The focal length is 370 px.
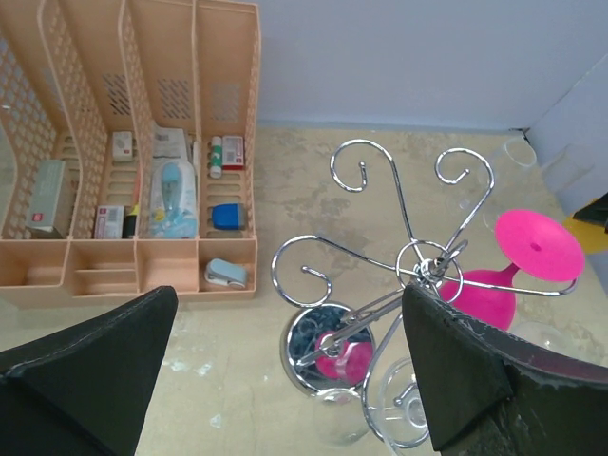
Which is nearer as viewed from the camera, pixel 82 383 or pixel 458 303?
pixel 82 383

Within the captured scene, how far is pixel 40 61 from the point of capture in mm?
517

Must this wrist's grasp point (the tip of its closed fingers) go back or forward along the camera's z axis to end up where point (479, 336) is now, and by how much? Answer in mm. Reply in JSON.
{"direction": "back", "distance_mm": 58}

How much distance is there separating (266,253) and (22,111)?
0.404 metres

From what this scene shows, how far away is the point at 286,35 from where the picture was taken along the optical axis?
2.043 feet

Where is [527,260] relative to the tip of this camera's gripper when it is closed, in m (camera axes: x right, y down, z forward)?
(0.186, -0.001, 0.149)

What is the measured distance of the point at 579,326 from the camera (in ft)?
2.254

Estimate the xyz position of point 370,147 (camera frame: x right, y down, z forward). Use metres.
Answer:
(0.130, -0.177, 0.785)

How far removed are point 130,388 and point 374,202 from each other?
0.647m

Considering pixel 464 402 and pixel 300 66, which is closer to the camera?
pixel 464 402

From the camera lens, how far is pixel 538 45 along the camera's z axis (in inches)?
28.31

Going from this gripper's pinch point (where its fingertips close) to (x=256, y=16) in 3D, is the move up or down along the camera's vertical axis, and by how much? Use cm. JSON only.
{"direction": "up", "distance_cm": 30.5}

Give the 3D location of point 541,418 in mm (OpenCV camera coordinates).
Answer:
(39, 32, 62)

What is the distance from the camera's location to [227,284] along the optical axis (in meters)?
0.565

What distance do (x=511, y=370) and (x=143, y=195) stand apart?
57.2cm

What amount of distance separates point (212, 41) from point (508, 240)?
0.462m

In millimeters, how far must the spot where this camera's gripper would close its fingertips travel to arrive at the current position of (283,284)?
463

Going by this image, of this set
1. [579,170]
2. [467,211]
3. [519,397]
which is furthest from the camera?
[467,211]

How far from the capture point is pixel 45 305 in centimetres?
50.5

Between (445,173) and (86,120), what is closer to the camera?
(86,120)

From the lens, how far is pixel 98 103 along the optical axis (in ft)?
1.934

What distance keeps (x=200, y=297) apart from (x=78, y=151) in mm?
265

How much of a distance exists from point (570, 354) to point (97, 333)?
0.792m

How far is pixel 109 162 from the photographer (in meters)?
0.628

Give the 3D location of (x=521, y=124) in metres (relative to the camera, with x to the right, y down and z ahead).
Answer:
(0.541, -0.271, 0.933)

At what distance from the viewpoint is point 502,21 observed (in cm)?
66.1

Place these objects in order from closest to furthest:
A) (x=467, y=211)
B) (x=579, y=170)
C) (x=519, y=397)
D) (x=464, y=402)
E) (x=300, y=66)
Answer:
(x=519, y=397), (x=464, y=402), (x=579, y=170), (x=300, y=66), (x=467, y=211)
